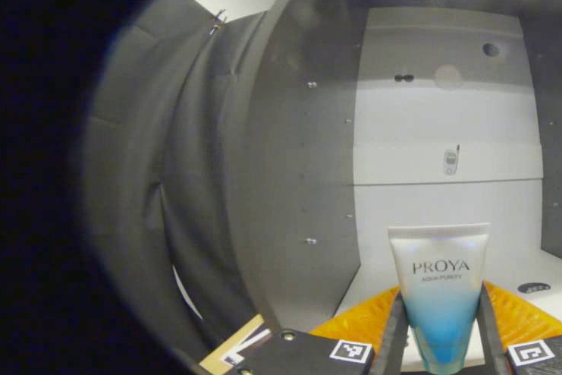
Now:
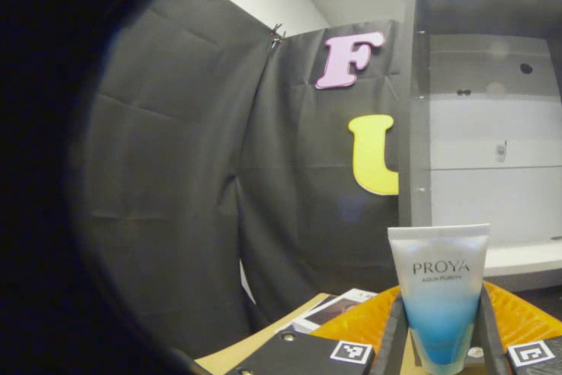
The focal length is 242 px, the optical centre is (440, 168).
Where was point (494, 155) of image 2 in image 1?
[442, 165]
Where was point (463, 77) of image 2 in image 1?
[404, 59]
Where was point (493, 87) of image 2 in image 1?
[444, 72]
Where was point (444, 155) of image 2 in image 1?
[372, 165]
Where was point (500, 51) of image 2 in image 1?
[456, 28]
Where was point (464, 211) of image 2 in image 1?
hidden
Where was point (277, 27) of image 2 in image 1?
[220, 13]
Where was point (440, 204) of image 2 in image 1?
[367, 232]
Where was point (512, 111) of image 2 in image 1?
[467, 103]
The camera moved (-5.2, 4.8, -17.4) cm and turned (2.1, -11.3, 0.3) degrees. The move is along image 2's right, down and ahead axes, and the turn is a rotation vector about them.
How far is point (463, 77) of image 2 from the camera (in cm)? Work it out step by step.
In image 1: (404, 59)
Lens distortion: too large to triangulate
Depth ≈ 66.5 cm
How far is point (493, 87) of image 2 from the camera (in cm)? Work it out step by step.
In image 1: (444, 72)
Lens distortion: too large to triangulate
Depth ≈ 65.8 cm
